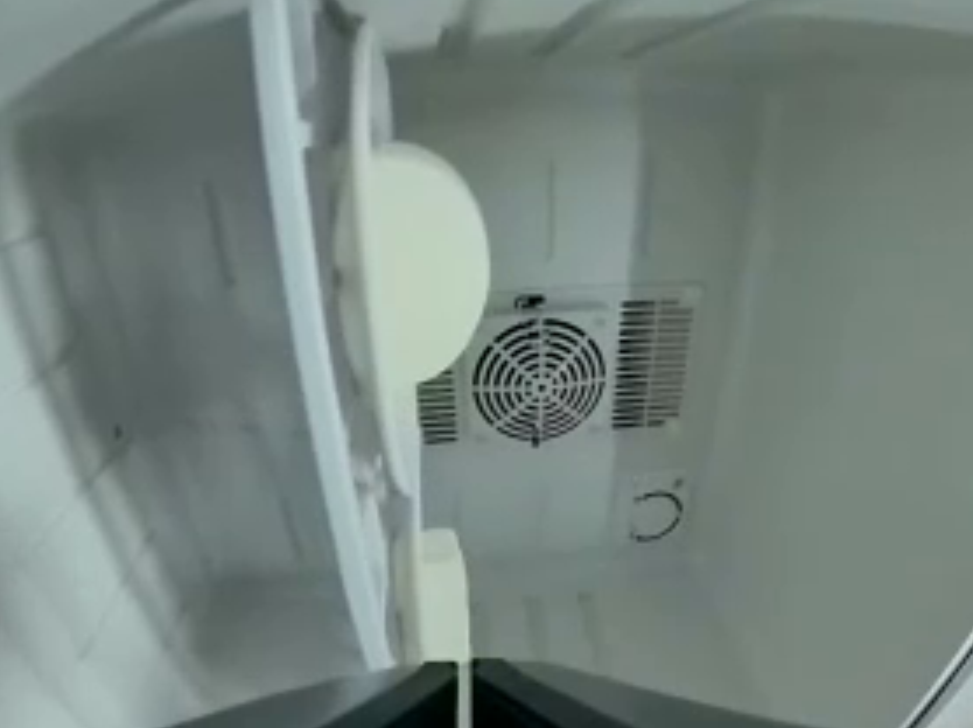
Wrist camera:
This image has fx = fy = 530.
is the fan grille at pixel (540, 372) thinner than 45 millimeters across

No.

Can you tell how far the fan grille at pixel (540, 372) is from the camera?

306 millimeters.

